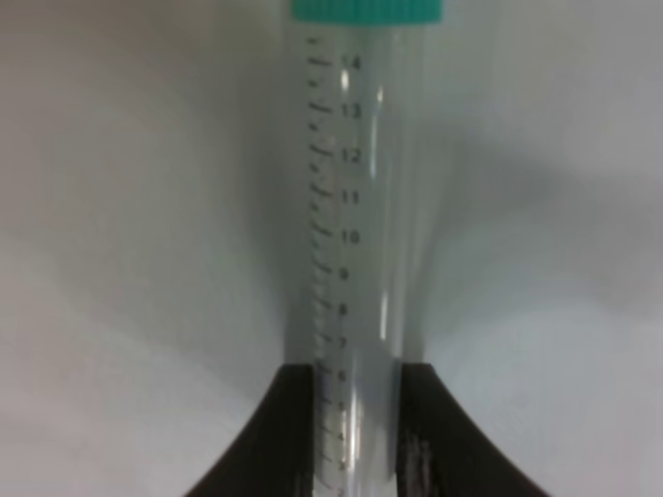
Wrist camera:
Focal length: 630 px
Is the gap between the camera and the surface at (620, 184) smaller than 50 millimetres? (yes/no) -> No.
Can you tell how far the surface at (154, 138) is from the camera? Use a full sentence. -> The z-distance from the camera to the surface at (154, 138) is 105 millimetres.
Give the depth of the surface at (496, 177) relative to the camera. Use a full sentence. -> From the lens, the surface at (496, 177) is about 108 millimetres away.
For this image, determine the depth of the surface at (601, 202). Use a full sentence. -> The scene depth at the surface at (601, 202) is 109 millimetres.
